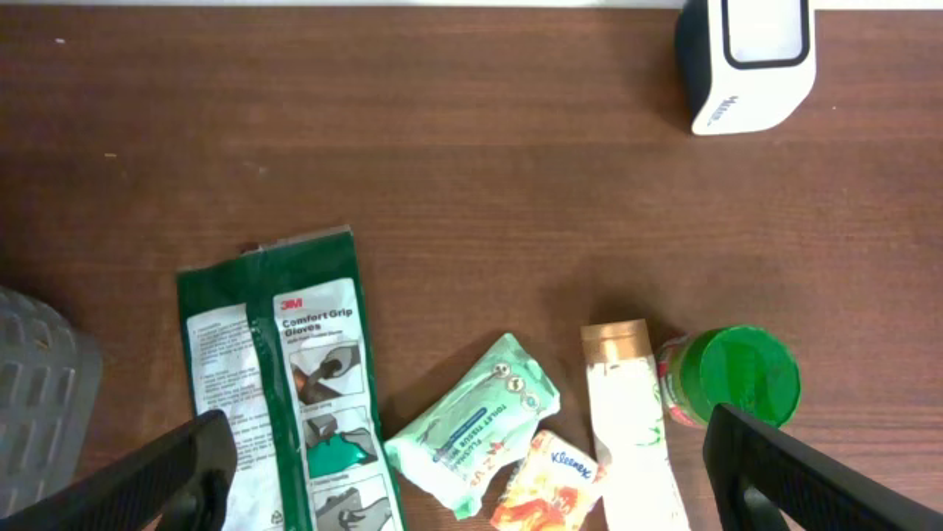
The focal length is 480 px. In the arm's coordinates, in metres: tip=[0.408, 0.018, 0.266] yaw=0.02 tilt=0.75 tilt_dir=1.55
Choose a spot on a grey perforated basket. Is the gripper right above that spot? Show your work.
Grey perforated basket: at (50, 359)
Where the gripper would land: (455, 416)
Offset right in the picture: about -0.255 m
Offset up in the picture: about 0.031 m
Picture right, in the arm's axes = (cos(yaw), sin(yaw)) = (cos(0.02), sin(0.02)) = (1.000, 0.020)
Picture up, in the arm's axes = (-sin(yaw), cos(yaw)) = (-0.020, 1.000)
Move = offset right * picture right + offset up * picture up = -0.255 * (1.000, 0.020) + 0.031 * (-0.020, 1.000) = (-0.256, 0.026) m
New position = tip + move = (0.408, 0.018) + (-0.256, 0.026) = (0.152, 0.044) m
Distance to move = sqrt((-0.256)^2 + 0.026^2) = 0.257 m
Lined up (within 0.02 m)? 0.257 >= 0.02, so no
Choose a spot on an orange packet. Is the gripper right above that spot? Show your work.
Orange packet: at (554, 487)
Where the gripper would land: (455, 416)
Offset right in the picture: about 0.069 m
Offset up in the picture: about -0.046 m
Picture right, in the arm's axes = (cos(yaw), sin(yaw)) = (cos(0.02), sin(0.02)) = (1.000, 0.020)
Picture up, in the arm's axes = (-sin(yaw), cos(yaw)) = (-0.020, 1.000)
Move = offset right * picture right + offset up * picture up = 0.069 * (1.000, 0.020) + (-0.046) * (-0.020, 1.000) = (0.070, -0.045) m
New position = tip + move = (0.408, 0.018) + (0.070, -0.045) = (0.478, -0.027) m
Distance to move = sqrt(0.070^2 + (-0.045)^2) = 0.083 m
Lined up (within 0.02 m)? 0.083 >= 0.02, so no
